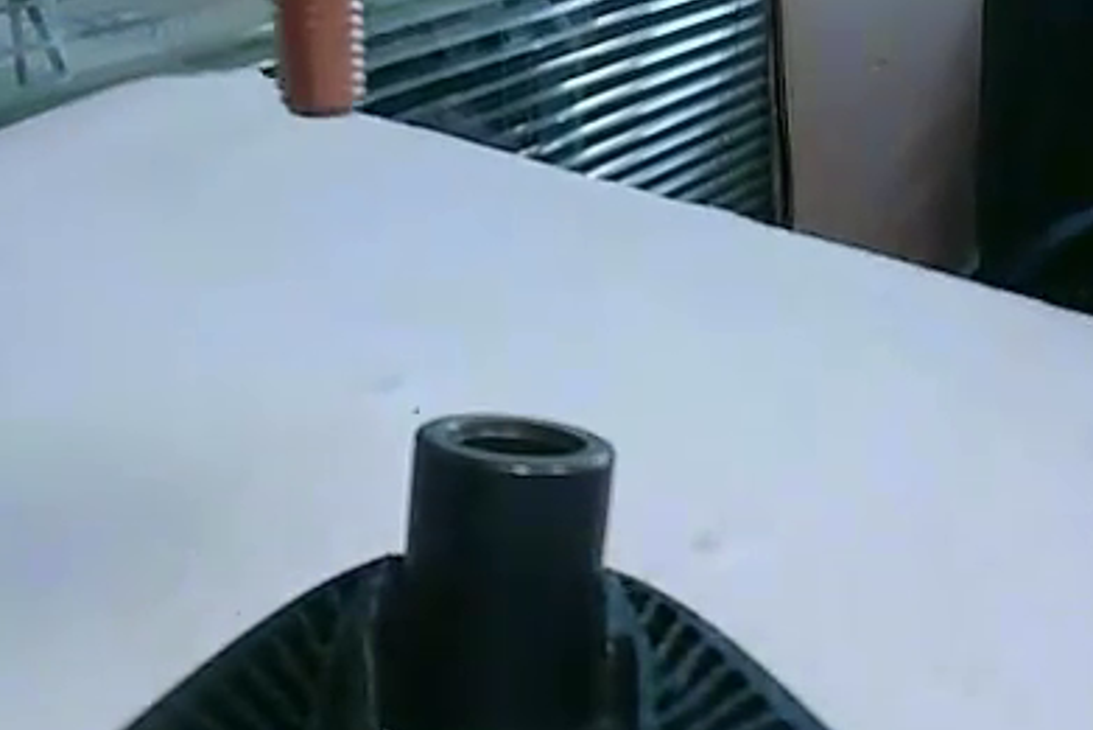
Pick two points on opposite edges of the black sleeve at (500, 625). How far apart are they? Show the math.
Real size: about 2.3 cm
Opposite edges: (383, 618), (609, 632)
Apparent size = sqrt((609 - 383)^2 + (632 - 618)^2) = 226 px
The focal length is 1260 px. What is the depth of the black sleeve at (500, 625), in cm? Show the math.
Distance = focal length * real size / apparent size = 1260 * 2.3 / 226 = 12.8 cm
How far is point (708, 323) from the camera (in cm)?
44.8
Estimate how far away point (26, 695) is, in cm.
30.1
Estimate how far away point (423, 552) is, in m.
0.125
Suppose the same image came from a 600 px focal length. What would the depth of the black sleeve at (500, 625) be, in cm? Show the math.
Distance = focal length * real size / apparent size = 600 * 2.3 / 226 = 6.1 cm
